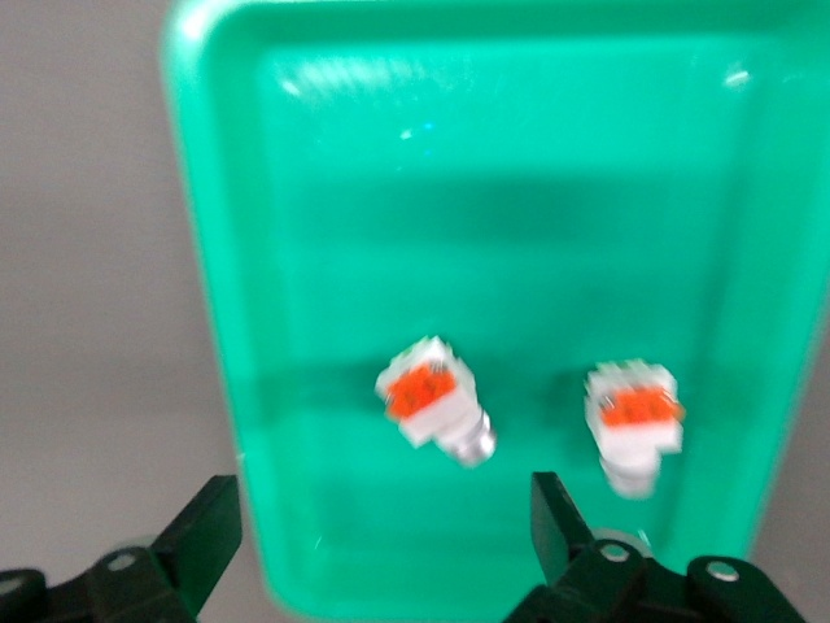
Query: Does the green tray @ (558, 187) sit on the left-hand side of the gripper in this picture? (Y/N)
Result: N
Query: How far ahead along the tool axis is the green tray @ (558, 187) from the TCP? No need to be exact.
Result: 7 centimeters
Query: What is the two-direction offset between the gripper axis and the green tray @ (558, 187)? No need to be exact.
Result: right 7 centimeters, up 11 centimeters
